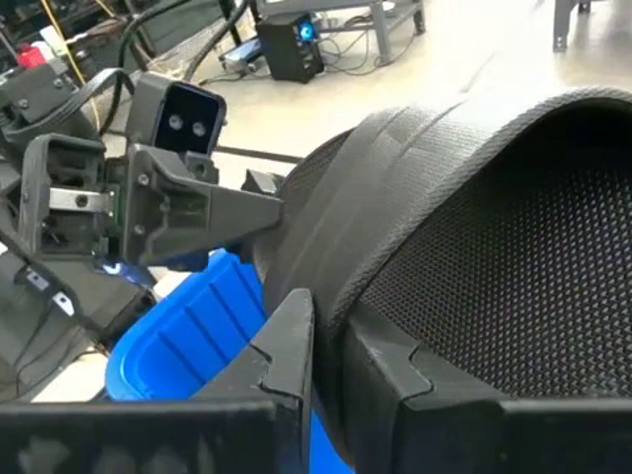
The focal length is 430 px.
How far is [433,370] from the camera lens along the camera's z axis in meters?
0.066

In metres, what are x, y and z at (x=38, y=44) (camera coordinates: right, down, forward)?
(-2.344, -1.631, 3.431)

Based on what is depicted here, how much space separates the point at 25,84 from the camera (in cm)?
23.6

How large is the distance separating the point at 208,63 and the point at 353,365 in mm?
5057

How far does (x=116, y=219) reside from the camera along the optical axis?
20.8 cm

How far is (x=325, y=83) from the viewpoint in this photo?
3.355 metres

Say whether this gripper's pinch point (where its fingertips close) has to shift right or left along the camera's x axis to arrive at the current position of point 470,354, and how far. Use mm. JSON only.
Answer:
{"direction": "right", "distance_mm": 43}

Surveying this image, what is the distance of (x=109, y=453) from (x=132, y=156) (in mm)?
189

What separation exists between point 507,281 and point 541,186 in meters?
0.032

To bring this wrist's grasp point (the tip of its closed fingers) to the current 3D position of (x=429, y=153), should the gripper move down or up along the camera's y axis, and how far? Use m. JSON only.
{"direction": "up", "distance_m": 0.036}

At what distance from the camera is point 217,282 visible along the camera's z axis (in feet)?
1.377

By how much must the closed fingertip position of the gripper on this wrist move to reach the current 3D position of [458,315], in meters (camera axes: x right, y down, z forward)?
(0.042, 0.007, 0.030)

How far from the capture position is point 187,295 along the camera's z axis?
0.406m

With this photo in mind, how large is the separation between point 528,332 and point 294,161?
8.402ft

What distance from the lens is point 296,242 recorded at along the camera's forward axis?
0.118 metres

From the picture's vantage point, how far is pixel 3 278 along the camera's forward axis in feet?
7.084

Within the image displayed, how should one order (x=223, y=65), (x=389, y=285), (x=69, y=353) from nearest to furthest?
(x=389, y=285) → (x=69, y=353) → (x=223, y=65)

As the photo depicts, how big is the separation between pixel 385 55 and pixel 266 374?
354.5 centimetres

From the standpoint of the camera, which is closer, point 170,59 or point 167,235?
point 167,235

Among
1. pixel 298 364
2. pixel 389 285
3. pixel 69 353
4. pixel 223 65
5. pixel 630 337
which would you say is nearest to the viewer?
pixel 298 364

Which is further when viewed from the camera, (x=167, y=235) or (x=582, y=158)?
(x=167, y=235)

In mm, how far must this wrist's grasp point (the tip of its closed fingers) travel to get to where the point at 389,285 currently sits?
46

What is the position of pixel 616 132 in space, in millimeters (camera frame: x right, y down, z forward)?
(85, -30, 125)

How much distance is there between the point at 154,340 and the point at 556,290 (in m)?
0.340

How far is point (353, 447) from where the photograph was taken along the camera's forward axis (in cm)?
8.6

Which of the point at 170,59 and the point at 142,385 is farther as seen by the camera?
the point at 170,59

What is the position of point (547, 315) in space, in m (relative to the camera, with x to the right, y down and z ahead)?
(0.068, 0.023, 0.131)
